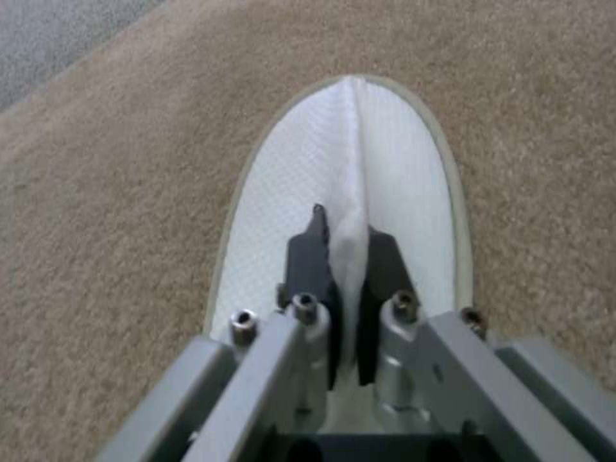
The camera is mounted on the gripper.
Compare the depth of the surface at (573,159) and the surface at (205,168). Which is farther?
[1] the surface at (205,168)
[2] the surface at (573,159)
[1]

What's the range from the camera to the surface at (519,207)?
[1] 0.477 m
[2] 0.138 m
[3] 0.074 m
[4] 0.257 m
[2]

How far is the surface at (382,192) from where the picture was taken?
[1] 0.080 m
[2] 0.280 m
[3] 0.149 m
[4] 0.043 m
[3]

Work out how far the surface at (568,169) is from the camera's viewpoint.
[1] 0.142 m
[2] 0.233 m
[1]

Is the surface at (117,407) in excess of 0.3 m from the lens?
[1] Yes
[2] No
[2]

